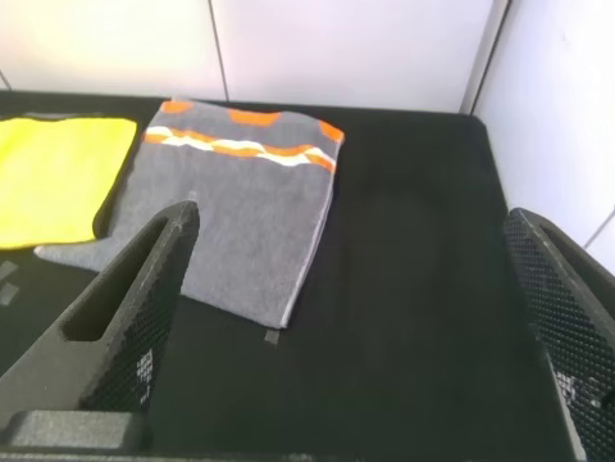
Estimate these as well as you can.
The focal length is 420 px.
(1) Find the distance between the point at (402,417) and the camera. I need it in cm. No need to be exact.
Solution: Its depth is about 39 centimetres.
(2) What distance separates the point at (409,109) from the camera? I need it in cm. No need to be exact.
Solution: The camera is 72 centimetres from the point at (409,109).
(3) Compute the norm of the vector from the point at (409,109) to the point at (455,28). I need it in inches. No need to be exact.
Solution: About 6 inches.
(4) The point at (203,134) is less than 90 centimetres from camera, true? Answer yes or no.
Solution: Yes.
